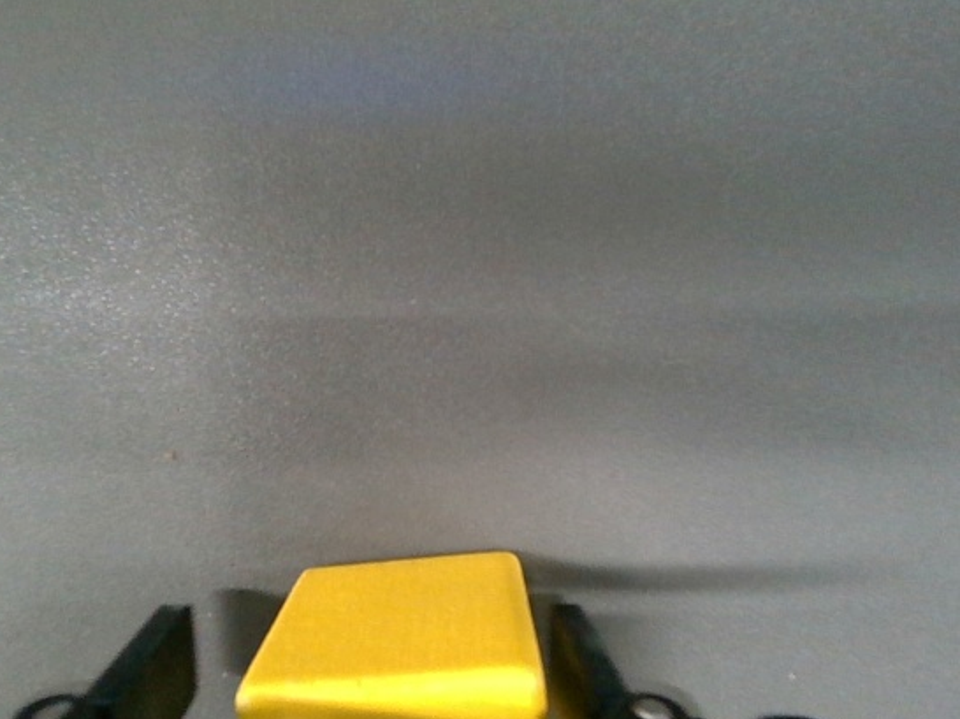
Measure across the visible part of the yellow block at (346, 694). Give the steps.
Real span ≈ 4.8 cm
Opposite edges: (236, 703), (542, 679)
Span in the image = √((542 − 236)² + (703 − 679)²) = 307 px
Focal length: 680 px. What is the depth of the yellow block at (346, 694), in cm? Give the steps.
Distance from the camera = focal length × real span / span in the image = 680 × 4.8 / 307 = 10.6 cm
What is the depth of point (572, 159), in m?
0.138
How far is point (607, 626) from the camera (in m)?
0.153
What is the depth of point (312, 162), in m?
0.142
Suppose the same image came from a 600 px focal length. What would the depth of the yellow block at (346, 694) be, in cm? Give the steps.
Distance from the camera = focal length × real span / span in the image = 600 × 4.8 / 307 = 9.4 cm
